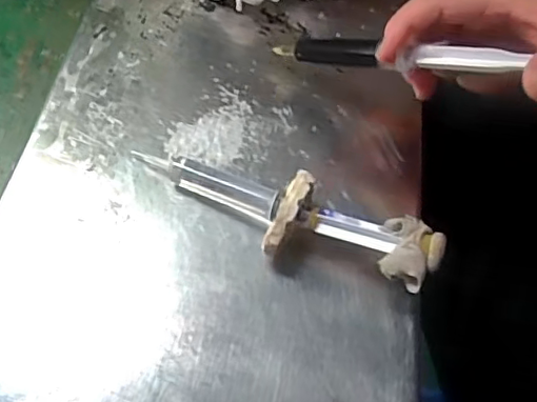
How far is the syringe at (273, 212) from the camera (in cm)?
33.3
